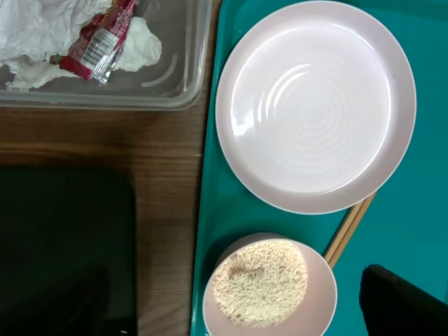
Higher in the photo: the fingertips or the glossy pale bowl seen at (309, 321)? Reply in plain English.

In the photo, the fingertips appear higher than the glossy pale bowl seen at (309, 321).

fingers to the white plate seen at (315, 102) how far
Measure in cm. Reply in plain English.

From the fingertips, the distance to the white plate comes to 22.3 centimetres.

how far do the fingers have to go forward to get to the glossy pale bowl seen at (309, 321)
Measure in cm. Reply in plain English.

Only counting the approach direction, the glossy pale bowl seen at (309, 321) is forward of the fingertip plane by 12.4 centimetres.

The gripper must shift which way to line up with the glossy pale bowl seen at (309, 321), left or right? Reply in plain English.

With the gripper as reference, the glossy pale bowl seen at (309, 321) sits to the right.

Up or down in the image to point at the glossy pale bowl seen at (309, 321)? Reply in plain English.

To face the glossy pale bowl seen at (309, 321) head-on, the arm should shift in its camera frame down.

